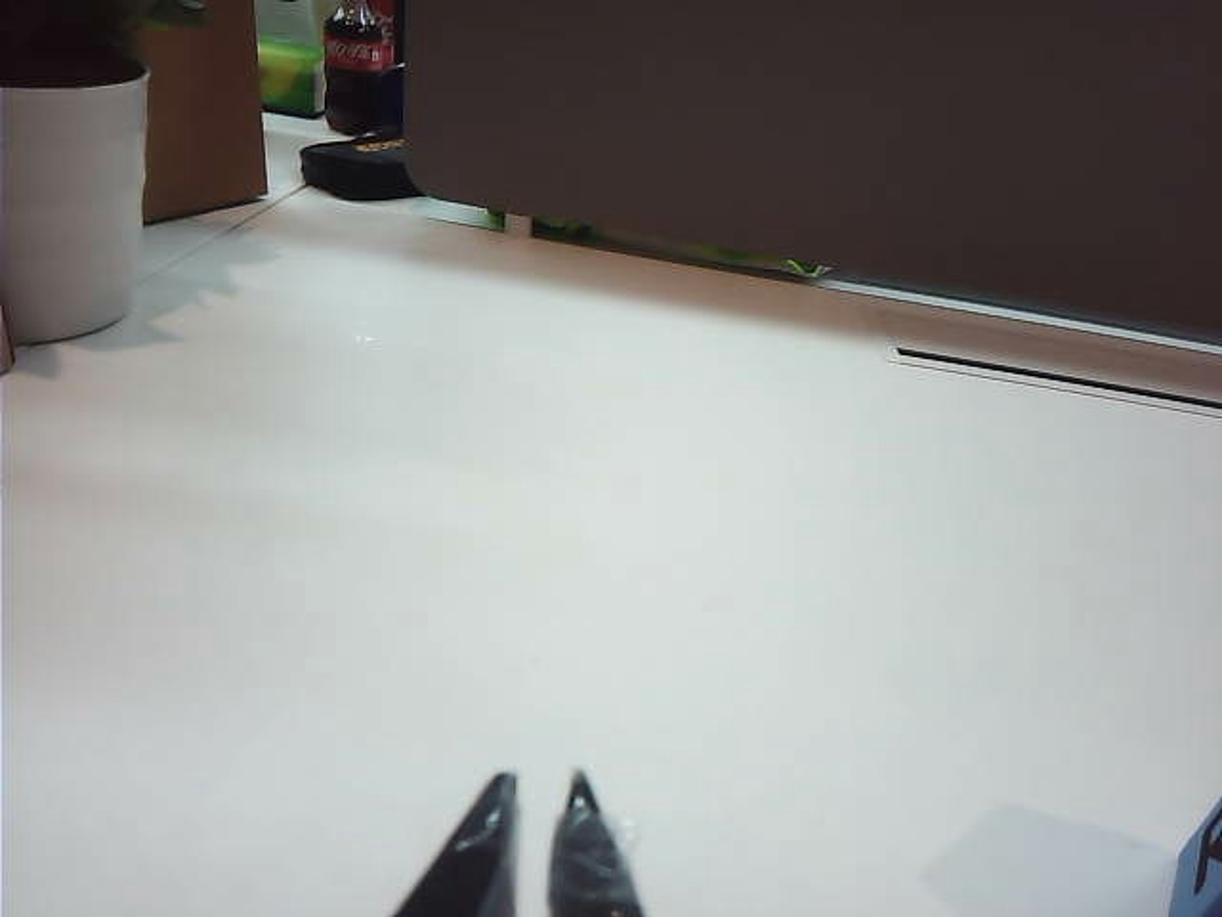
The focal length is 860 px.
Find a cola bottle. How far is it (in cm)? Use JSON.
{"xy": [358, 42], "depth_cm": 93.5}
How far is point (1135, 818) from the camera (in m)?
0.312
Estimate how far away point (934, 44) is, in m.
0.670
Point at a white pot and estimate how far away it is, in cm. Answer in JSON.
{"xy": [69, 142], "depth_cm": 44.5}
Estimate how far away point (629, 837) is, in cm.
27.5
